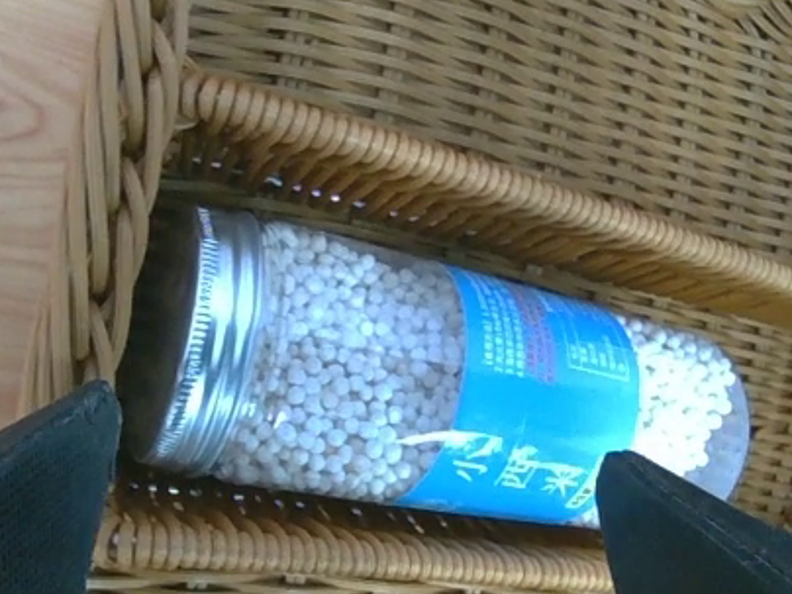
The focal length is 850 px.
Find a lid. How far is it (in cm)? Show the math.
Location: (187, 367)
Edges: (166, 466), (218, 211)
Span in the image = sqrt((218 - 166)^2 + (466 - 211)^2) = 260 px
Physical span: about 5.2 cm
Depth = focal length * physical span / span in the image = 850 * 5.2 / 260 = 17.0 cm
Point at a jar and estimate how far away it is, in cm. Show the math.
Location: (347, 371)
Edges: (414, 505), (461, 269)
Span in the image = sqrt((461 - 414)^2 + (505 - 269)^2) = 241 px
Physical span: about 5.4 cm
Depth = focal length * physical span / span in the image = 850 * 5.4 / 241 = 19.0 cm
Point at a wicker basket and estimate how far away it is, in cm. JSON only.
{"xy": [683, 89], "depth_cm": 27.5}
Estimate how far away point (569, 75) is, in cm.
25.5
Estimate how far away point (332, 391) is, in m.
0.172
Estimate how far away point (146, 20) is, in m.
0.153
